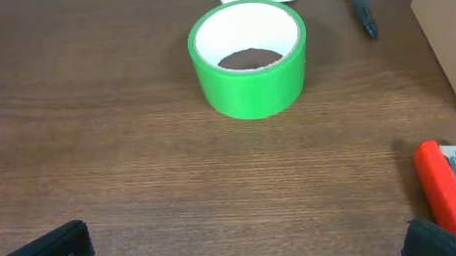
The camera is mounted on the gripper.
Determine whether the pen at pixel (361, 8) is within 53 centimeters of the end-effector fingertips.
yes
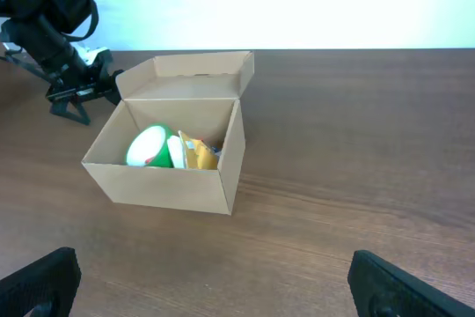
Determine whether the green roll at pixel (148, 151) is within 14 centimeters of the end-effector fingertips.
no
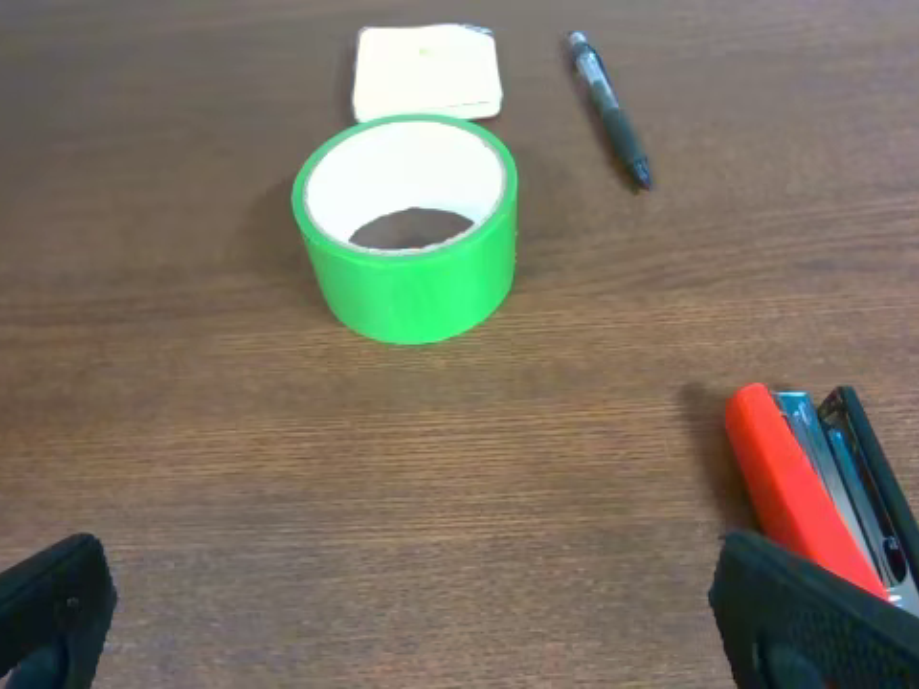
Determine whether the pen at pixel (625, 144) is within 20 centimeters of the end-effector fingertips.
no
